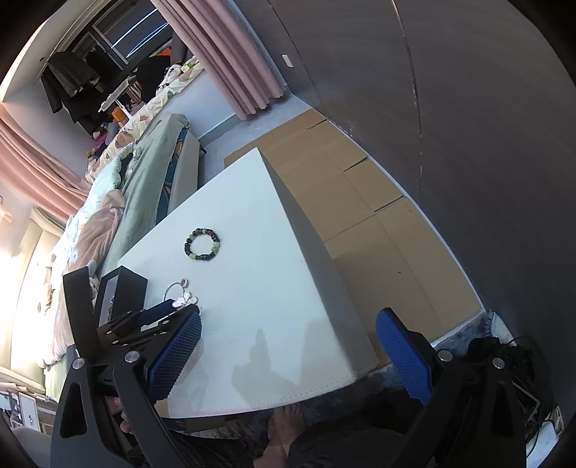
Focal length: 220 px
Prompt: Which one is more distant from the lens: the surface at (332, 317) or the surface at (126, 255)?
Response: surface at (126, 255)

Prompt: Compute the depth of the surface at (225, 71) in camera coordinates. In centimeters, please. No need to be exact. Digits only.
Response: 112

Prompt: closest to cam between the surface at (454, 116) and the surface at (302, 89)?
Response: surface at (454, 116)

